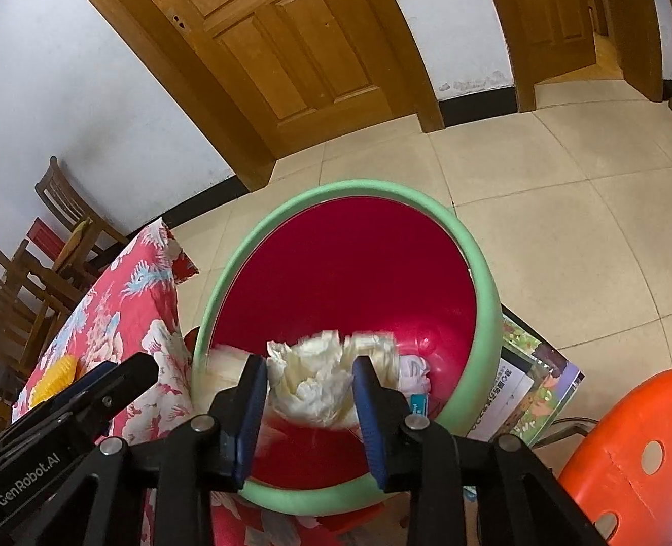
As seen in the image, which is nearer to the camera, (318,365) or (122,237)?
(318,365)

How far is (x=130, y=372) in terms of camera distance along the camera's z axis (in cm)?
12.2

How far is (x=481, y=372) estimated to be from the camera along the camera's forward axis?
131 mm

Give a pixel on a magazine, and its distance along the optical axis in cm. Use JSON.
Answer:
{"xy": [531, 395], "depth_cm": 30.9}

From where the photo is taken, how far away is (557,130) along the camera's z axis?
2.916ft

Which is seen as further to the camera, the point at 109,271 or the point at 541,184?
the point at 541,184

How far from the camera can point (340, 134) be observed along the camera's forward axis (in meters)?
1.444

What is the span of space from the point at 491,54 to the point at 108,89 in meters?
1.651

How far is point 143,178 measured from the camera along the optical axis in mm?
1430

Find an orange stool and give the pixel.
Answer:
(642, 446)

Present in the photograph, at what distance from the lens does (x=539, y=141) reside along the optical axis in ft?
2.939

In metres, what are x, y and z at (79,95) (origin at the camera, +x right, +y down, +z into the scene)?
(-1.244, -0.915, 0.958)

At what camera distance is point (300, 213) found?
0.914 feet

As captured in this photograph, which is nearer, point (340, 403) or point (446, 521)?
point (446, 521)

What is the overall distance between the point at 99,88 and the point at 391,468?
1.707 m

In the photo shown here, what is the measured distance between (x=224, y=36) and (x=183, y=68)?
0.767ft

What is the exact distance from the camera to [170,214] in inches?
65.08

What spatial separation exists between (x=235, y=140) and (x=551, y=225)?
4.333 ft

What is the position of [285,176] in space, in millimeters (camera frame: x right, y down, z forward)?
(-242, -474, 1460)
